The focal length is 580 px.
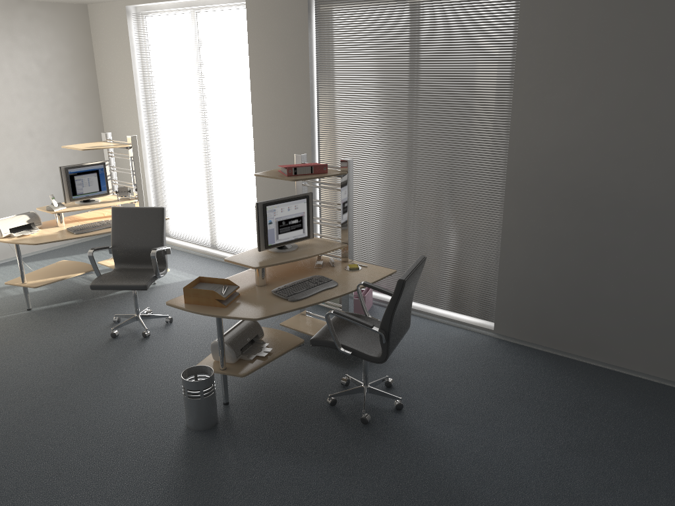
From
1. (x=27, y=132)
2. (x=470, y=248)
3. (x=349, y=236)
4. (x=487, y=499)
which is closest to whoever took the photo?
(x=487, y=499)

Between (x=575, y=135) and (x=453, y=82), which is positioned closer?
(x=575, y=135)

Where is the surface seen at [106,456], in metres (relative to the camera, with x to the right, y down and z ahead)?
(-1.41, 1.25, 3.58)

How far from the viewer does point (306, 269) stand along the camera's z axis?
4601mm

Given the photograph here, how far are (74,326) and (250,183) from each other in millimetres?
2435

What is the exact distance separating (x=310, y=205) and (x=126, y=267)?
1.94 m

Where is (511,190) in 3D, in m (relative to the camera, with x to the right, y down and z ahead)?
(1.38, -0.50, 4.65)

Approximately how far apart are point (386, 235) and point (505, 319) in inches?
53.1

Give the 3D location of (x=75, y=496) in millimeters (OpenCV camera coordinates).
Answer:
(-1460, 1357, 3257)

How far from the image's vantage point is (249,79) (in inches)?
242

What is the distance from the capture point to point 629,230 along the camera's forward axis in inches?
165

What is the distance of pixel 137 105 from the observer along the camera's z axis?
7.29 metres

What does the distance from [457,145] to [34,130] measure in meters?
5.23

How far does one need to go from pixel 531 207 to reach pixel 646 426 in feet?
5.75

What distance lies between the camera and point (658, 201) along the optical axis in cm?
404

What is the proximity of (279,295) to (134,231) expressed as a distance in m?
1.95

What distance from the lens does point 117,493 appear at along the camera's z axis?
3278 millimetres

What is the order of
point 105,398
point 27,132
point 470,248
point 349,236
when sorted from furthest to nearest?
point 27,132 > point 470,248 > point 349,236 > point 105,398

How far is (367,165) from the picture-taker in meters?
5.51

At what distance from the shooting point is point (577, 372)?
176 inches

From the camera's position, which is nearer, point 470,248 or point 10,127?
point 470,248

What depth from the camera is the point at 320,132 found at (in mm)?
5744

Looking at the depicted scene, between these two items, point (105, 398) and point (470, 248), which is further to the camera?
point (470, 248)
